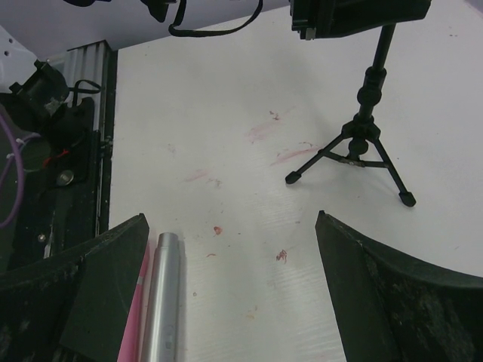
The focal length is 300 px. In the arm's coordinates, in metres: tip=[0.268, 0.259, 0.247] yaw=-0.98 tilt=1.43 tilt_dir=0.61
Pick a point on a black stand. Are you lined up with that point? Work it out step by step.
Black stand: pixel (361, 128)
Going straight down, the gripper lands at: (262, 304)
Gap right in the picture ≈ 0.127 m
Gap up in the picture ≈ 0.168 m
Picture right, in the arm's axes = (cos(yaw), sin(yaw)) = (cos(-0.98), sin(-0.98)) = (0.557, -0.830)
Picture up, in the arm's axes = (-sin(yaw), cos(yaw)) = (0.830, 0.557)
Move = gap right · picture right + gap up · picture up = 0.127 · (0.557, -0.830) + 0.168 · (0.830, 0.557) = (0.210, -0.012) m
New position = tip + move = (0.268, 0.259) + (0.210, -0.012) = (0.478, 0.247) m
Length of the move = √(0.210² + (-0.012)²) = 0.210 m
Lined up (within 0.02 m)? 0.210 ≥ 0.02, so no
